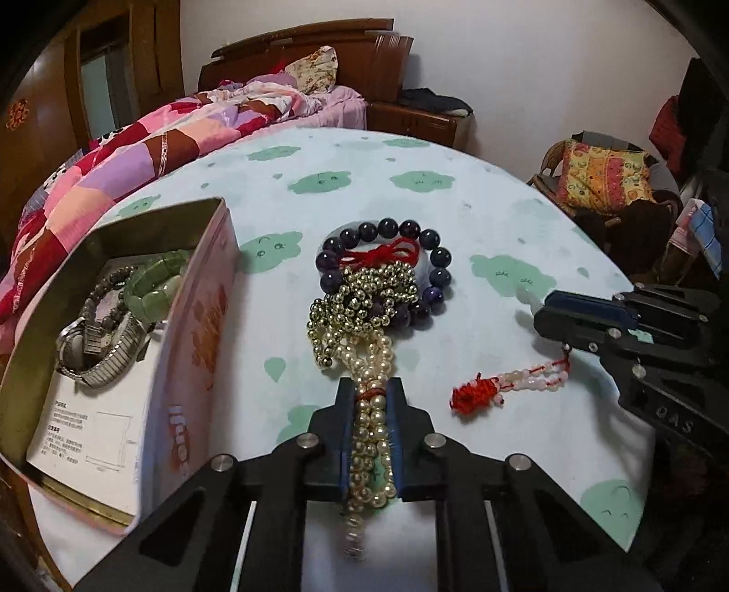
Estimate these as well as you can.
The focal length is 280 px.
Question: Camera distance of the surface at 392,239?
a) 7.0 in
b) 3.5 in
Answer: a

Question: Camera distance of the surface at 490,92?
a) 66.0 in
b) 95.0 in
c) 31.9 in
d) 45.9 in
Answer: d

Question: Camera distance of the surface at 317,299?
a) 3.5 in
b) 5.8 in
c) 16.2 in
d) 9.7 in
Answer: b

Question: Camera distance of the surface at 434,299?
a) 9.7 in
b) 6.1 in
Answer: b

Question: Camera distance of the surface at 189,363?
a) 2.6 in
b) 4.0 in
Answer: b

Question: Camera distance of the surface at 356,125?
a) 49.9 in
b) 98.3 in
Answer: a

